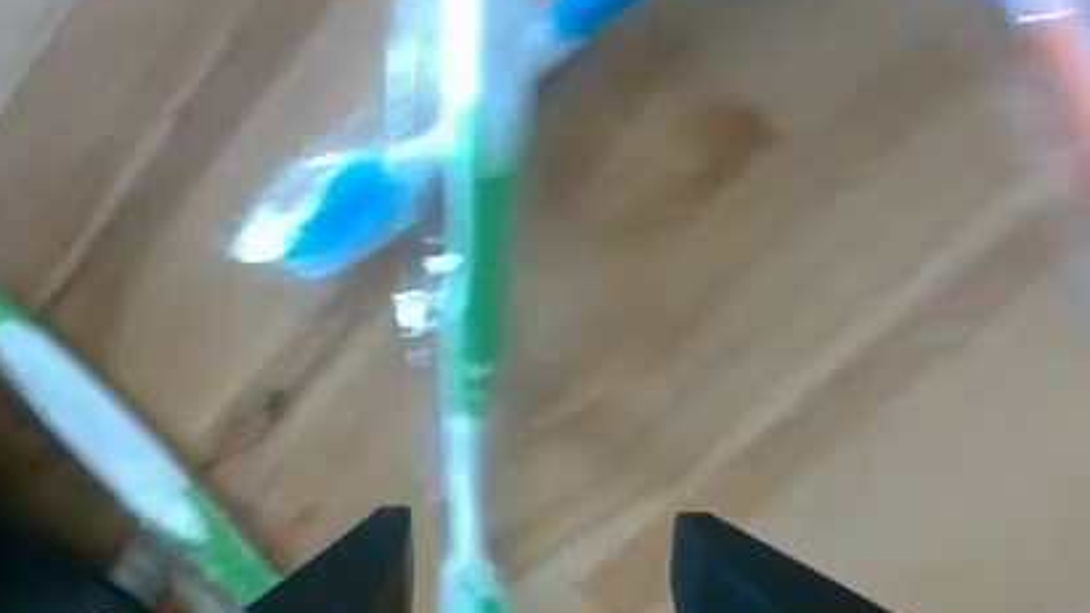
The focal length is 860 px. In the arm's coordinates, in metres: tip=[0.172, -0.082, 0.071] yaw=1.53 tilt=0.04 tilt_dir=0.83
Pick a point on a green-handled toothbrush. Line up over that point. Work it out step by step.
Green-handled toothbrush: pixel (465, 322)
Where the gripper would land: (500, 380)
Gap right in the image ≈ -0.008 m
Gap up in the image ≈ 0.013 m
Image right, in the arm's axes = (cos(yaw), sin(yaw)) = (cos(1.53), sin(1.53)) = (0.041, 0.999)
Image up, in the arm's axes = (-sin(yaw), cos(yaw)) = (-0.999, 0.041)
Move = gap right × image right + gap up × image up = -0.008 × (0.041, 0.999) + 0.013 × (-0.999, 0.041) = (-0.013, -0.007) m
Goal = tip + move = (0.172, -0.082) + (-0.013, -0.007) = (0.159, -0.089) m
Length of the move = √((-0.013)² + (-0.007)²) = 0.015 m
Lined up already (within 0.02 m)? 0.015 < 0.02, so yes
